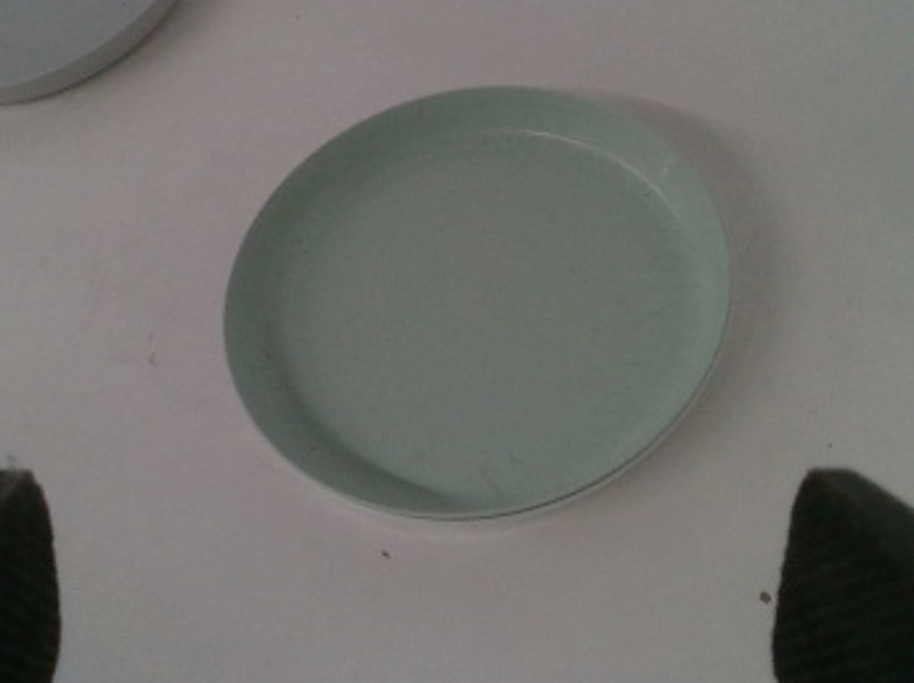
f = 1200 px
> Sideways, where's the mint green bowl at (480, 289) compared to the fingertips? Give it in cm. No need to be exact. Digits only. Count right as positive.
+4
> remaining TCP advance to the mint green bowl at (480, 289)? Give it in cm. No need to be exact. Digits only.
32
